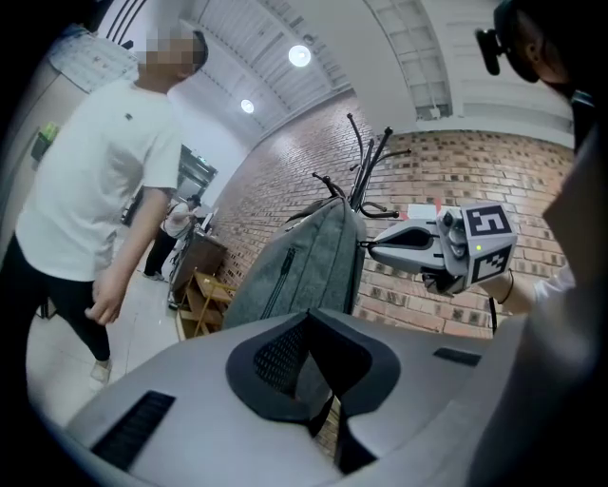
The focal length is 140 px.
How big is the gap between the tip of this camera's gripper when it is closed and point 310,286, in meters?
0.077

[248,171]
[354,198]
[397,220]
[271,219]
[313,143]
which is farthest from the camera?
[248,171]

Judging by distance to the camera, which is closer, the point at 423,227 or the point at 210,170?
the point at 423,227

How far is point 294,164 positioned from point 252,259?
1336 millimetres

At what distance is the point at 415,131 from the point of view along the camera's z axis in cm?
81.5

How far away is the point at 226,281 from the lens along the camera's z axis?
1437 mm

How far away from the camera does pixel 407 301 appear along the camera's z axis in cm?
50.8

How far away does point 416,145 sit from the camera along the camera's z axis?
2.565 ft

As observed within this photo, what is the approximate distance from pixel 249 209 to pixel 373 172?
1.649 m

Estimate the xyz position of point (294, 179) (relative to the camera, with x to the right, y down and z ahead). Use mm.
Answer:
(-132, -721, 1567)

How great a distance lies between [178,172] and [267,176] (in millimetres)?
3493

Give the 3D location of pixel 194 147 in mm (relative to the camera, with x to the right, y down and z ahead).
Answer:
(-3439, -2912, 3294)

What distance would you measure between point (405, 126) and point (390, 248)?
1.353 m

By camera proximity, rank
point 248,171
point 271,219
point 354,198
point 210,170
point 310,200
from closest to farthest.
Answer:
point 354,198 → point 310,200 → point 271,219 → point 248,171 → point 210,170

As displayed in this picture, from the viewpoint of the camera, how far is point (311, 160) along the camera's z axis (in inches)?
60.75

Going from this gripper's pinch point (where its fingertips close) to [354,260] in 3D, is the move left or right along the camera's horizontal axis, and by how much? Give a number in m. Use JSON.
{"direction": "right", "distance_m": 0.062}

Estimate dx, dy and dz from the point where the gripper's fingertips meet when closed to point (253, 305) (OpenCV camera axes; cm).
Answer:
(-9.1, 4.8, 9.9)

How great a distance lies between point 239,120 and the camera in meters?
3.918

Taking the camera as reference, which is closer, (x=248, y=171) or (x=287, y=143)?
(x=287, y=143)

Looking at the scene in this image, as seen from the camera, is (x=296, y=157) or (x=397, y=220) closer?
(x=397, y=220)

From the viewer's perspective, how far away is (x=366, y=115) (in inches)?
38.85

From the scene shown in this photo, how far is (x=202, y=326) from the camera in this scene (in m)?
1.047

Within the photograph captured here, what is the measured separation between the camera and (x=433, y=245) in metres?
0.155

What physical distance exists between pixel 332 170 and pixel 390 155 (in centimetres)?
82.4

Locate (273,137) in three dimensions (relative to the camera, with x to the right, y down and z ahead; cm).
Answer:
(-94.7, -306.3, 360.4)

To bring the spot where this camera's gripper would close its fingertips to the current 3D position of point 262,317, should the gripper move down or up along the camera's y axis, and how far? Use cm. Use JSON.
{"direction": "down", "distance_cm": 5.6}

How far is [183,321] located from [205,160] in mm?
4709
